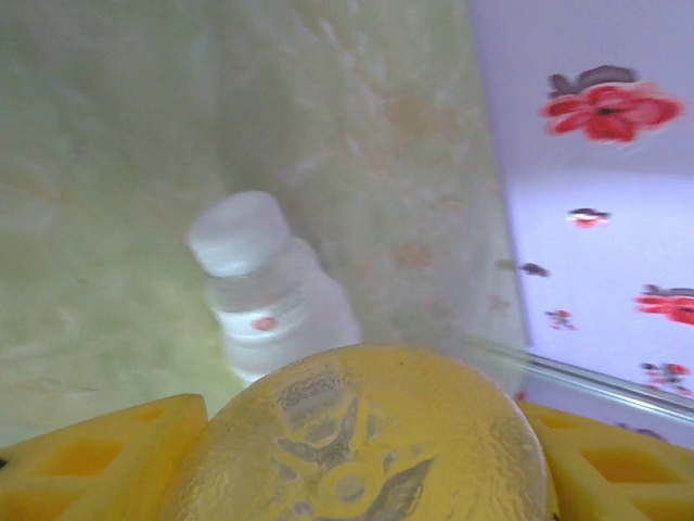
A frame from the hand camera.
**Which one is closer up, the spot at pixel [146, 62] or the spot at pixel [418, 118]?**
the spot at pixel [146, 62]

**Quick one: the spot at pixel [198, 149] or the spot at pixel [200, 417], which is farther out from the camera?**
the spot at pixel [198, 149]

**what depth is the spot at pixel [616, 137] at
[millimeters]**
432 mm

